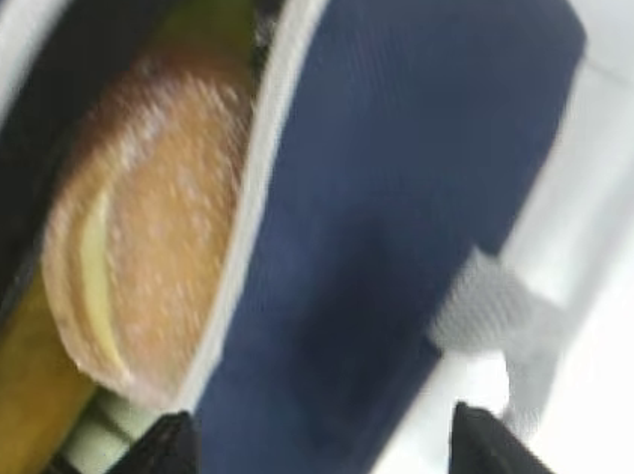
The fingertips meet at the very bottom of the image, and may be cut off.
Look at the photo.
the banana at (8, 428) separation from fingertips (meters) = 0.158
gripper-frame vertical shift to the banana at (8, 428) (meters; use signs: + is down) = 0.062
